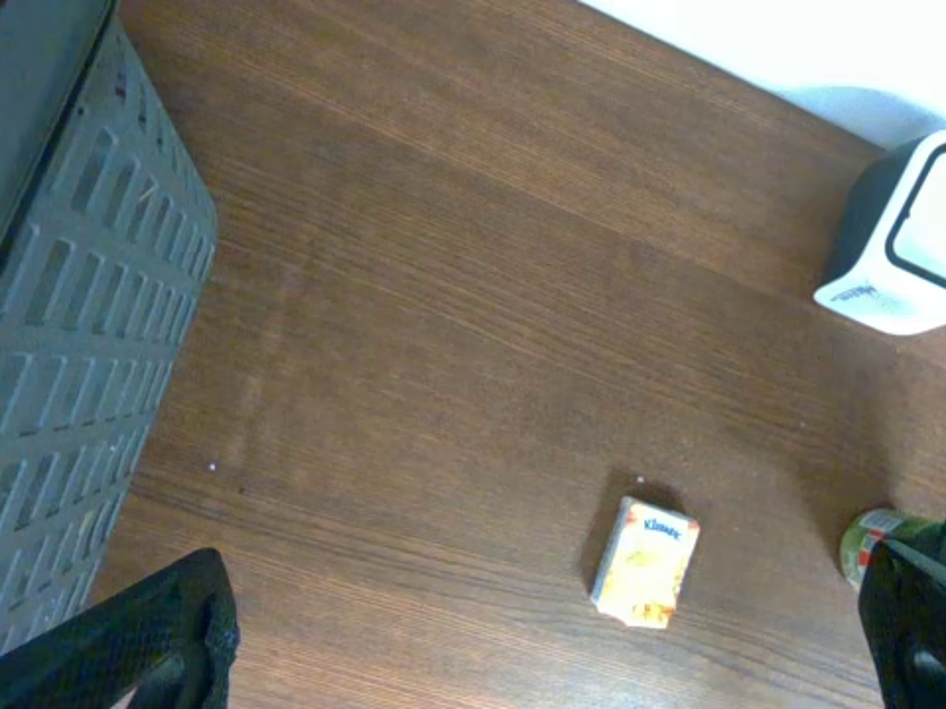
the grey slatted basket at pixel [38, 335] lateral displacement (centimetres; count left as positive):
+16
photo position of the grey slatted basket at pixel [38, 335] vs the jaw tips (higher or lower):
higher
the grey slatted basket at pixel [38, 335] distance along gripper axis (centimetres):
10
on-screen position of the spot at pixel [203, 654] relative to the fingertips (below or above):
below
